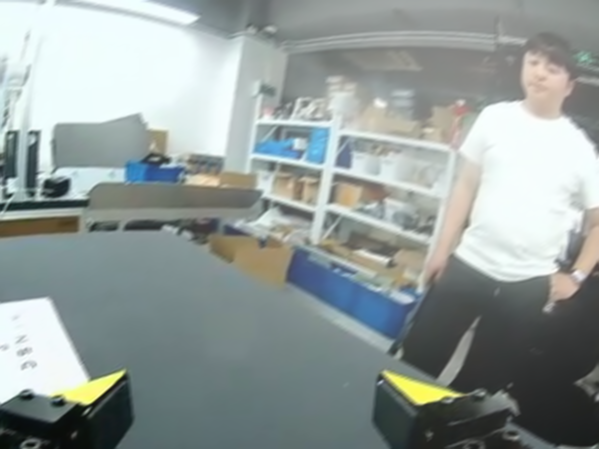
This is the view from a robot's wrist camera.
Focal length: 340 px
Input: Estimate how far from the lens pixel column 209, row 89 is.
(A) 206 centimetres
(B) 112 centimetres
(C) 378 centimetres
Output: (C)
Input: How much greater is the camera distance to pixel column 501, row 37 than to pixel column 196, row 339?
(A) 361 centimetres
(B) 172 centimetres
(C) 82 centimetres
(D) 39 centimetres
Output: (B)
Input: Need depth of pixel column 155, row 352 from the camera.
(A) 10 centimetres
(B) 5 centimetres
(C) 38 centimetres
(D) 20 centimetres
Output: (C)
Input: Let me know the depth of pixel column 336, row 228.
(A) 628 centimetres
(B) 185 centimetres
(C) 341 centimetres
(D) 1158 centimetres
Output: (C)
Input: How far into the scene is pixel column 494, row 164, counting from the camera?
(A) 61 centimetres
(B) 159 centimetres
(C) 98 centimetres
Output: (C)
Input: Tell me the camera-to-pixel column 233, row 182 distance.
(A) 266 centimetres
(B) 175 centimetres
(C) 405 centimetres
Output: (A)
